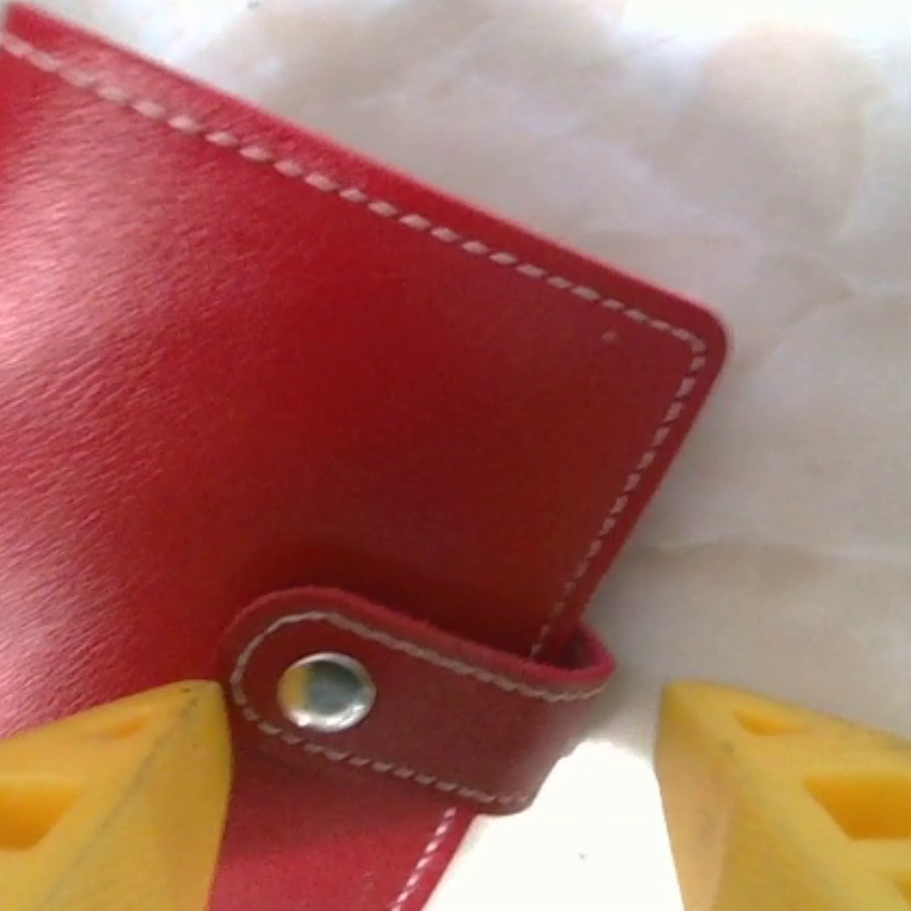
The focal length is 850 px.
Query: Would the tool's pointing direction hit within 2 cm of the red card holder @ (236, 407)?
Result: No
